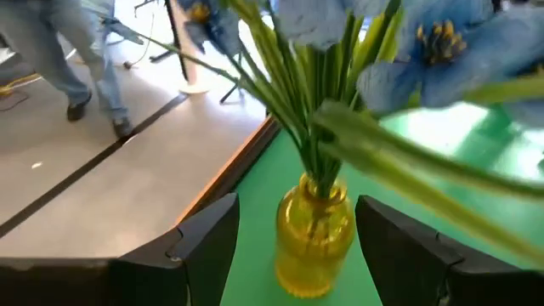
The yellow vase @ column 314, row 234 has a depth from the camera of 20.1cm.
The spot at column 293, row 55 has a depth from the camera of 12.9cm.
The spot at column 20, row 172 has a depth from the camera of 161.8cm.
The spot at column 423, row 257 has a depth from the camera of 6.4cm.
